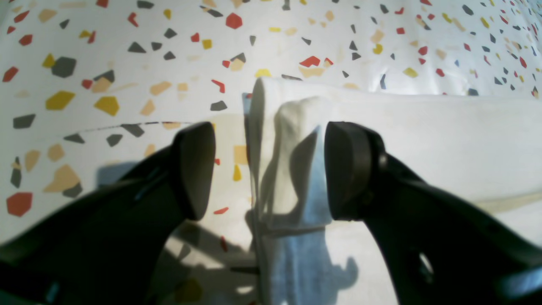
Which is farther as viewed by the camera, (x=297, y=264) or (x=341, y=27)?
(x=341, y=27)

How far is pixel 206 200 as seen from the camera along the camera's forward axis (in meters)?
0.10

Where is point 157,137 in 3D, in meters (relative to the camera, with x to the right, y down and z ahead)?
(-0.070, -0.011, 0.136)

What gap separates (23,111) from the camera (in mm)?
124

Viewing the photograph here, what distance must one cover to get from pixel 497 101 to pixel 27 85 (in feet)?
1.10

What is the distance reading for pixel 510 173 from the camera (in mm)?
174

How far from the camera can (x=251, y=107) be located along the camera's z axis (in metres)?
0.14

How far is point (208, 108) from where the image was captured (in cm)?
14.8

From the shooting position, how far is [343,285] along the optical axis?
0.431ft

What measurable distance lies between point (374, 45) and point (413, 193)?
170 millimetres

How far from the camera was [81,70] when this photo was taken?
0.14 meters

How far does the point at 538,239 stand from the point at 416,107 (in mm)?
131

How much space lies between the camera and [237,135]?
0.481 ft

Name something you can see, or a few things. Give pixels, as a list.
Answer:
- shirt (291, 161)

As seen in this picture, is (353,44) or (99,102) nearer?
(99,102)

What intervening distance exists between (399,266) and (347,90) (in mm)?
123

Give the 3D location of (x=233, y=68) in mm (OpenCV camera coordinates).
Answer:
(-29, -60, 160)
